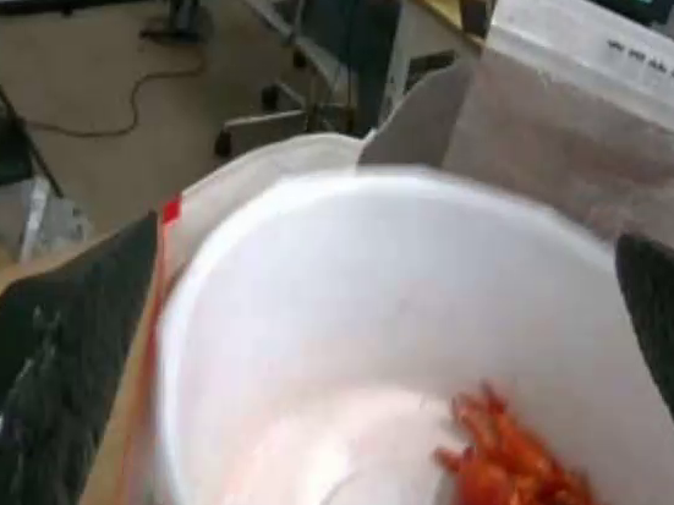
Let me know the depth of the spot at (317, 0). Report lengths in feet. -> Maybe 6 feet.
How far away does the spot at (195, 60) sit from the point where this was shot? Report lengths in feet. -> 9 feet or so.
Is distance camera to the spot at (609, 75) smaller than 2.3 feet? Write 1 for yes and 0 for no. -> 1
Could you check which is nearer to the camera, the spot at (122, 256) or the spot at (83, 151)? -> It's the spot at (122, 256).
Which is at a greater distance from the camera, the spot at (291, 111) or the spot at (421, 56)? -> The spot at (291, 111) sits farther back.
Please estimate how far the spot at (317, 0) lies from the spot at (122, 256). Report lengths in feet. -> Approximately 6 feet.
